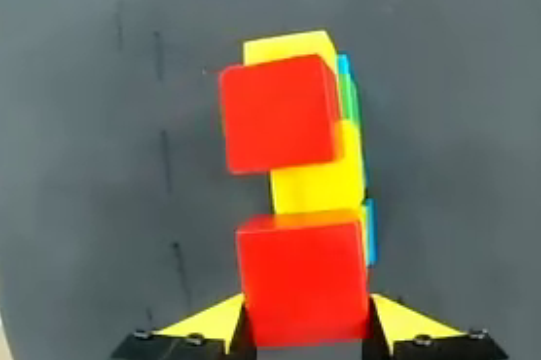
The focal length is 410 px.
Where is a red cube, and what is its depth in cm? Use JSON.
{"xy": [302, 279], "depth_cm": 9.9}
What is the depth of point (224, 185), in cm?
23.7
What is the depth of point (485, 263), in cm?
20.7
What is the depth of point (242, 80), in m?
0.112
